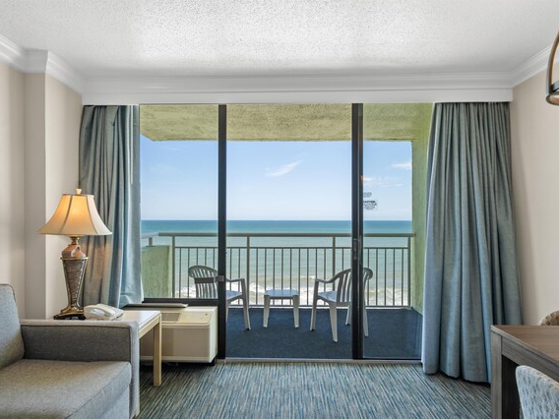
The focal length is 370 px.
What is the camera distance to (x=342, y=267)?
5166 mm

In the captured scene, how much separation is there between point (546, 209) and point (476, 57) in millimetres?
1251

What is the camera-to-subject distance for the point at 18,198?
2.68m

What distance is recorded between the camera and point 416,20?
2221 mm

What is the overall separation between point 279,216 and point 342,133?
1420 millimetres

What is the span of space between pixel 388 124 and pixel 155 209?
231cm

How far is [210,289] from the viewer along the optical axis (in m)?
3.41

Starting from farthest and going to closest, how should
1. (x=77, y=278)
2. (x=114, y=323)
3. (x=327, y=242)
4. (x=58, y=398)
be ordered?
1. (x=327, y=242)
2. (x=77, y=278)
3. (x=114, y=323)
4. (x=58, y=398)

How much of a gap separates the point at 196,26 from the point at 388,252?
94.4 inches

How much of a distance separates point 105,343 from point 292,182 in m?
3.59

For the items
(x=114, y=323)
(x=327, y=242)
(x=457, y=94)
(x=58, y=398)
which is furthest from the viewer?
(x=327, y=242)

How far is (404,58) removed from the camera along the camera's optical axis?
2.77 meters

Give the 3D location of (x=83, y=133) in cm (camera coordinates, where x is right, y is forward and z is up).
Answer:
(-172, 319, 67)

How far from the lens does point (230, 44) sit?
2.55 metres

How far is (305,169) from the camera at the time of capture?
5415mm

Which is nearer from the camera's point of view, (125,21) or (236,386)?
(125,21)

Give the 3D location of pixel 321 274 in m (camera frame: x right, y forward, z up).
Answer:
(0.62, 5.40, -0.97)

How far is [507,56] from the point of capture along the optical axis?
2.73 m

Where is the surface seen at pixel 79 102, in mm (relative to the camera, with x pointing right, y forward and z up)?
(-1752, 3191, 934)

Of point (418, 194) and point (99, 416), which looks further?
point (418, 194)

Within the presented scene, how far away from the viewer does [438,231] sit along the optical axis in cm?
308

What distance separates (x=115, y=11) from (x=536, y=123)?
9.97 feet
